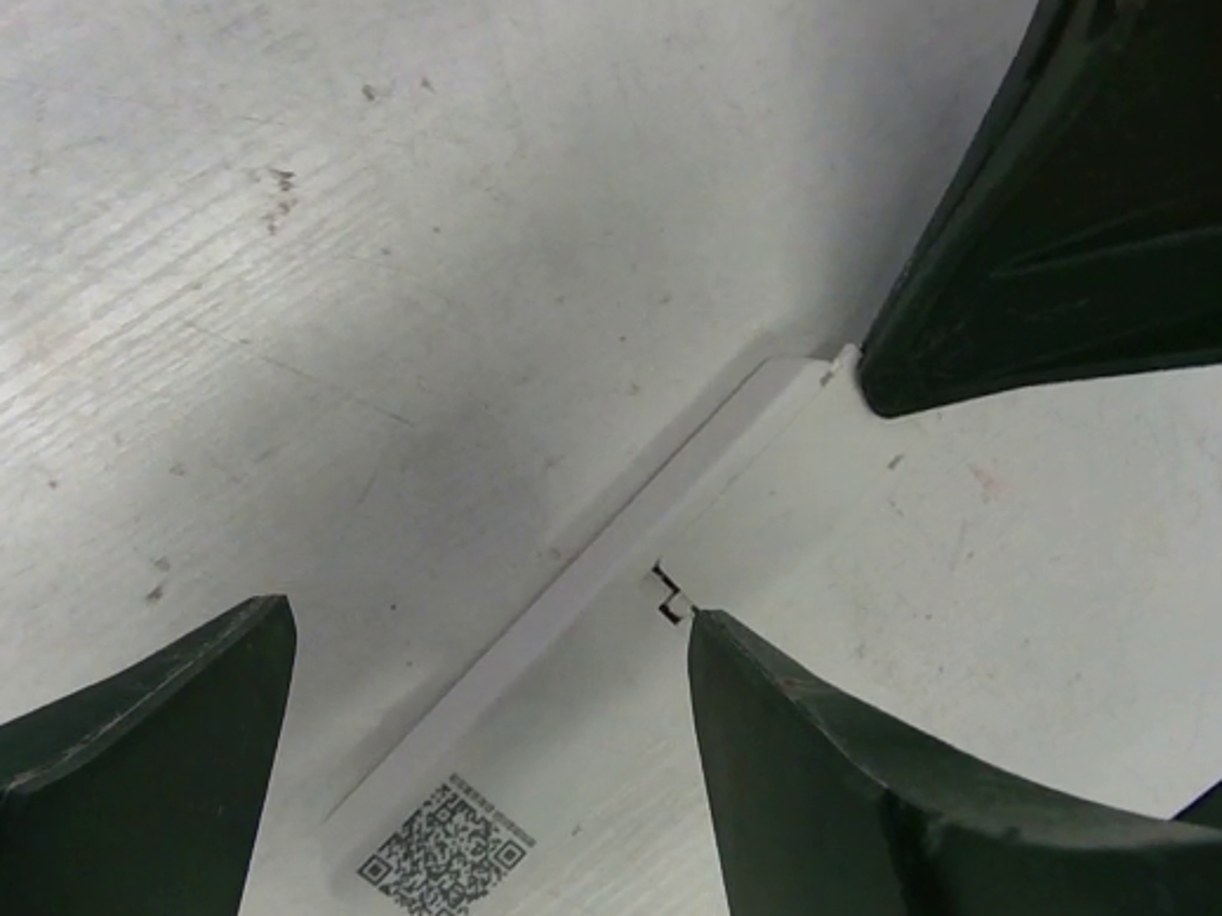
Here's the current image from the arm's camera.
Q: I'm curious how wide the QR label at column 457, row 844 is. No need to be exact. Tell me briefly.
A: roughly 3 cm
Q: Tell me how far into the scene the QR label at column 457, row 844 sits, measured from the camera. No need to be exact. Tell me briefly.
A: Depth: 18 cm.
